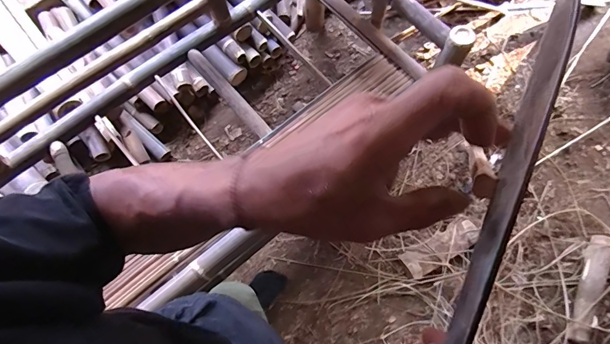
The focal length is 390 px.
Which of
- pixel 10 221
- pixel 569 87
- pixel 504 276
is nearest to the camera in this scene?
pixel 10 221

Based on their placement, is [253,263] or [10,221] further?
[253,263]

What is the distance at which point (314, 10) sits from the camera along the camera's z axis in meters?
1.615

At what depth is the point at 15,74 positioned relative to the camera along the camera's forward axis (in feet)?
3.193

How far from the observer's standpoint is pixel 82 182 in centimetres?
32.5

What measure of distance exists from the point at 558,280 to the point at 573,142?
1.751ft

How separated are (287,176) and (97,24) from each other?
105.4cm

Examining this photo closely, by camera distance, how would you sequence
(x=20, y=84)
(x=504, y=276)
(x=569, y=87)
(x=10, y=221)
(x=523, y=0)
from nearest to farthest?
(x=10, y=221)
(x=20, y=84)
(x=504, y=276)
(x=569, y=87)
(x=523, y=0)

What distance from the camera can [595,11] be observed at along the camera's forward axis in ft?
5.407

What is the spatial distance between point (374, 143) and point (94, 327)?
0.800 feet

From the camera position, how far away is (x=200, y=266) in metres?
1.057

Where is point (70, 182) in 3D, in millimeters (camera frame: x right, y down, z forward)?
(-192, 9, 319)

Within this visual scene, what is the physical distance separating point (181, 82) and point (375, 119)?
1372 millimetres

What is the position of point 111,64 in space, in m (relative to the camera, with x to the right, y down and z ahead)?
(-0.558, -0.309, 1.122)

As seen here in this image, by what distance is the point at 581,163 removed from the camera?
4.822 feet

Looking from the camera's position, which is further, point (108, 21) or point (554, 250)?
point (554, 250)

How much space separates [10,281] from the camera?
0.738 feet

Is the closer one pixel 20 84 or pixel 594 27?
pixel 20 84

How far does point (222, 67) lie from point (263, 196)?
4.574ft

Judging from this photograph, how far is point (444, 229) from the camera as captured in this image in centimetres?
137.9

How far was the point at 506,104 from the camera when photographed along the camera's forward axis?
5.162 ft

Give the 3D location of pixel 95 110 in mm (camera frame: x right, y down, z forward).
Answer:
(-653, -191, 1216)

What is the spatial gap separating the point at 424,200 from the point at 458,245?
1.251 m
